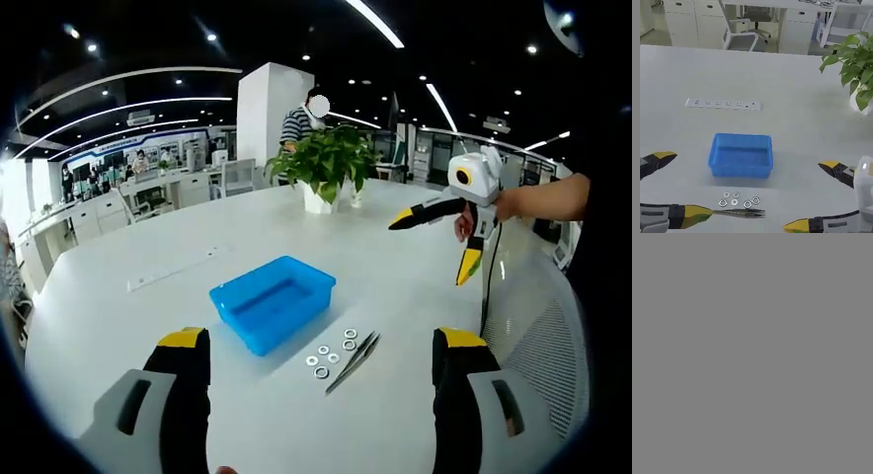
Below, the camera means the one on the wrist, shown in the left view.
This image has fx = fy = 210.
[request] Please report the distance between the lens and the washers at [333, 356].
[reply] About 9.6in
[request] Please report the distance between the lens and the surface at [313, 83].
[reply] About 123.4in
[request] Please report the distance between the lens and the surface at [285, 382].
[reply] About 8.1in
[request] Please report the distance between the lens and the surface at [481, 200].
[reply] About 8.0in
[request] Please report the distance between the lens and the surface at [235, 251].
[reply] About 20.0in
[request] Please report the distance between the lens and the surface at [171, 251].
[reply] About 19.0in
